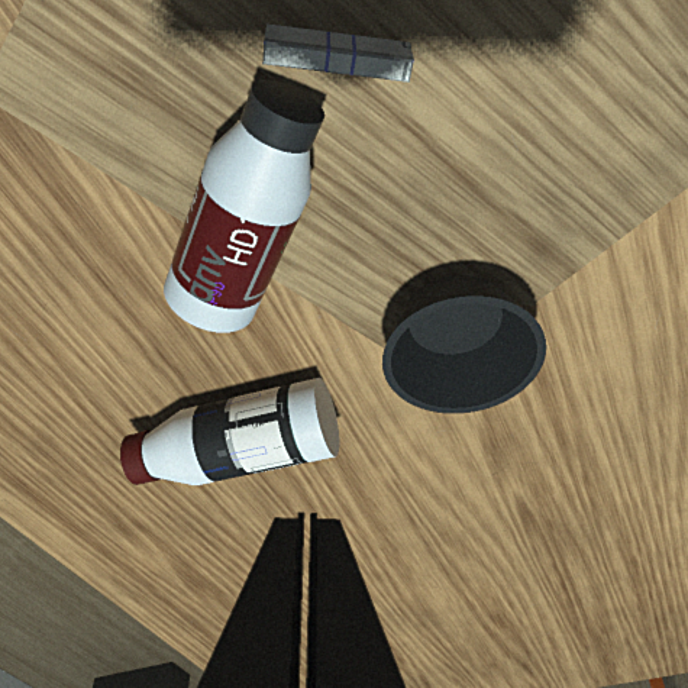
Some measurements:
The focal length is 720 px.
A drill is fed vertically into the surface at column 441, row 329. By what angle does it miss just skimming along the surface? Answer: About 90 deg.
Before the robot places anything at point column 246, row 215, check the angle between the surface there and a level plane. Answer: About 4 deg.
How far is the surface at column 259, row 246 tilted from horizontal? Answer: About 23 deg.
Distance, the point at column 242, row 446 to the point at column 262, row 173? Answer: About 167 mm.
